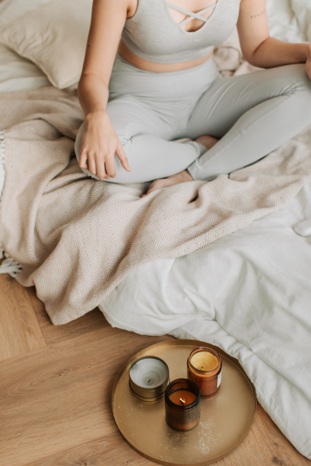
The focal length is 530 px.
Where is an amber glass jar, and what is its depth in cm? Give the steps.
Position in the image: (182, 404)
Opposite edges: (182, 378), (182, 430)
Size in the image = 430 − 378 = 52 px
Physical size ≈ 9.8 cm
Depth = focal length × physical size / size in the image = 530 × 9.8 / 52 = 99.9 cm
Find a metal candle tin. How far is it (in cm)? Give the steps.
Position in the image: (149, 378)
Opposite edges: (147, 402), (150, 356)
Size in the image = √((150 − 147)² + (402 − 356)²) = 46 px
Physical size ≈ 9.2 cm
Depth = focal length × physical size / size in the image = 530 × 9.2 / 46 = 106.0 cm
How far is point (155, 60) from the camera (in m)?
1.384
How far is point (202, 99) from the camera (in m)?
1.495
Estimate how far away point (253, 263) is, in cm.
113.3
